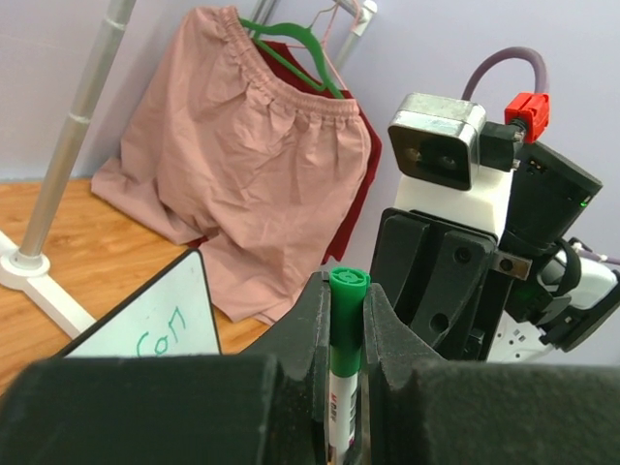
[request] how far is point <589, 238> from point <352, 213> in real life
Give it in centimeters.
[reply] 43.2 cm
[request] Where along the depth axis is point <352, 213>, counting from the camera (centimeters)?
[reply] 82.4 cm
[request] Report the depth value at point <471, 20>. Give it in centimeters.
[reply] 72.3 cm
[request] Depth to point <46, 135>, please. Give it in centimeters.
[reply] 76.9 cm
